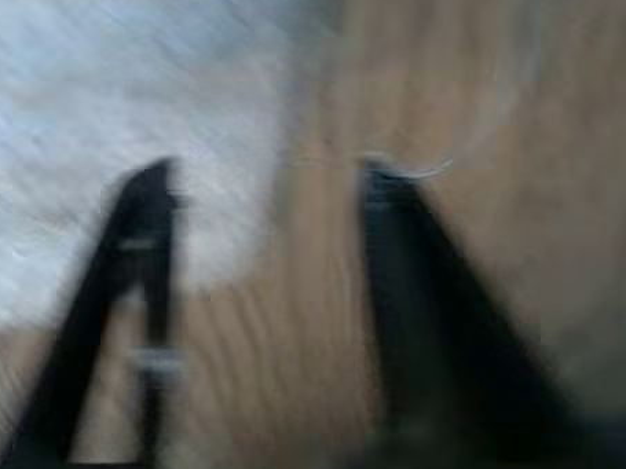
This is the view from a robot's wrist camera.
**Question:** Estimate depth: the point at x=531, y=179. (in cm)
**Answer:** around 27.7 cm

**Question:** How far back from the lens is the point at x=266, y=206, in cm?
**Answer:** around 26.7 cm

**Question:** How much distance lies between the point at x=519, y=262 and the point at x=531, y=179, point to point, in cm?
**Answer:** around 5.5 cm

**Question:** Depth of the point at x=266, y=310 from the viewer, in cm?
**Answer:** around 33.3 cm

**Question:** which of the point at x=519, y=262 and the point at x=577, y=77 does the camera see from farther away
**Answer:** the point at x=519, y=262

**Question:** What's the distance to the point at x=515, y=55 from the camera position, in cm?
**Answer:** around 22.4 cm

